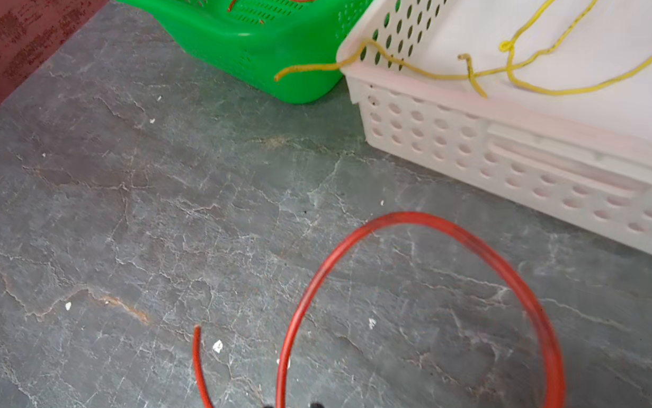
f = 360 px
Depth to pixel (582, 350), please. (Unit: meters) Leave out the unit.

0.198

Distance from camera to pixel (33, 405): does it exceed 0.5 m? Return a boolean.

false

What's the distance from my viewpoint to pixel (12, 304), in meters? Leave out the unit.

0.278

